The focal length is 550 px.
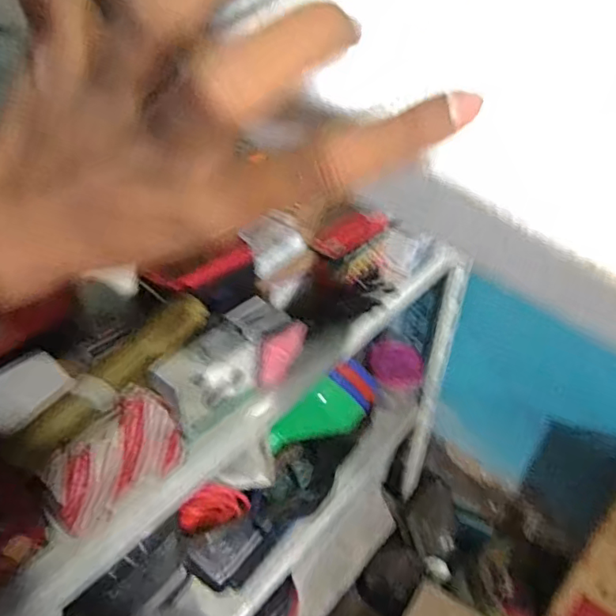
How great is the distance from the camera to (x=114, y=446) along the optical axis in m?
0.61

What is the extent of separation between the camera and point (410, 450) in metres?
1.47

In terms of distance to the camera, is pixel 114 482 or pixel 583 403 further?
pixel 583 403

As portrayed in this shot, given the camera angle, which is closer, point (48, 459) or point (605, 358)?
point (48, 459)

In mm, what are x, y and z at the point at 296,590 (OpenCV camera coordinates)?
(-22, 672, 1381)

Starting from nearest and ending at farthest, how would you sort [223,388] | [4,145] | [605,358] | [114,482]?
[4,145]
[114,482]
[223,388]
[605,358]

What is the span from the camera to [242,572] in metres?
1.06

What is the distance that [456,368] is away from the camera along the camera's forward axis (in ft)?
4.78

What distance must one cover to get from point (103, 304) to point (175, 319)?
0.11m

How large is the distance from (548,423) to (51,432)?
3.702ft

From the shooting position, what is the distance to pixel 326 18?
4.86 inches

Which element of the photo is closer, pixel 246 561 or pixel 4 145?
pixel 4 145

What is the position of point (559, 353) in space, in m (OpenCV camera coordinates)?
(0.599, 0.104, 1.286)

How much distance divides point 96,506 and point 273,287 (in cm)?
37.5

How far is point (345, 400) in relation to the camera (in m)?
1.14

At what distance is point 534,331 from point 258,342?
0.86m

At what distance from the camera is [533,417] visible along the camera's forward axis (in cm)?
135.1

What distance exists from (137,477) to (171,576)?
41.6 cm

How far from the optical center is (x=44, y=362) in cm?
65.2

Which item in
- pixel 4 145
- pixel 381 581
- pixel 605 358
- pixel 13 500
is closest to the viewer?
pixel 4 145

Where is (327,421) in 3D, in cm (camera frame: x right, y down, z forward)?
(4.4, 22.9, 114.6)

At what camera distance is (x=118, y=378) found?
0.64 m

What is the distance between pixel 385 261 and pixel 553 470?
762mm
